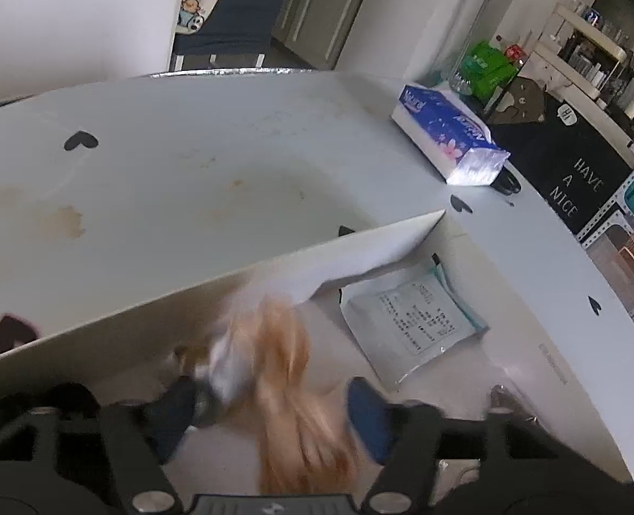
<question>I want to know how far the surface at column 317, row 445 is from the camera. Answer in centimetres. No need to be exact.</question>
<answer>About 12 centimetres from the camera.</answer>
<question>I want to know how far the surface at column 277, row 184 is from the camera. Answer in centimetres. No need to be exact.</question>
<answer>31 centimetres from the camera.</answer>
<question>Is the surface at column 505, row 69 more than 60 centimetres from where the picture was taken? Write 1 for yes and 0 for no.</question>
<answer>1</answer>
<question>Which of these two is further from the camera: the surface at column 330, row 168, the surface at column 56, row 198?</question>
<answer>That would be the surface at column 330, row 168.</answer>
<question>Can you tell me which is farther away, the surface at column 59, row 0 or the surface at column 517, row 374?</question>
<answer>The surface at column 59, row 0, it's more distant.</answer>
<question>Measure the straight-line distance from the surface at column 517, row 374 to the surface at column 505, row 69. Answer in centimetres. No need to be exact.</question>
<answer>About 180 centimetres apart.</answer>
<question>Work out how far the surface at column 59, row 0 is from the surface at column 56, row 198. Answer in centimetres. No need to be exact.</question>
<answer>95 centimetres</answer>
